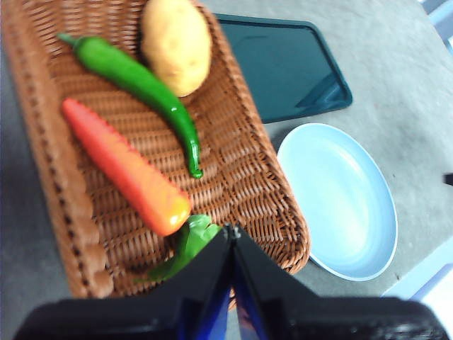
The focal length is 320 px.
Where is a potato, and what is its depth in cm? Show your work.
Location: (177, 42)
Edges: (141, 48), (211, 48)
Size in the image = 211 − 141 = 70 px
Actual size ≈ 6.7 cm
Distance = focal length × actual size ÷ size in the image = 320 × 6.7 ÷ 70 = 30.6 cm
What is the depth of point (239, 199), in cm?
31.8
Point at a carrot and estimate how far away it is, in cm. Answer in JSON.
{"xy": [119, 166], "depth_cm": 25.4}
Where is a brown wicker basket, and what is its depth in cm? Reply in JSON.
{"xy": [49, 162], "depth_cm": 21.0}
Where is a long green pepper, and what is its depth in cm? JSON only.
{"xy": [144, 85], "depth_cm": 29.1}
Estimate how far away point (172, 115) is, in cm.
30.2
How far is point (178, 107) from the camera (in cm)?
30.4
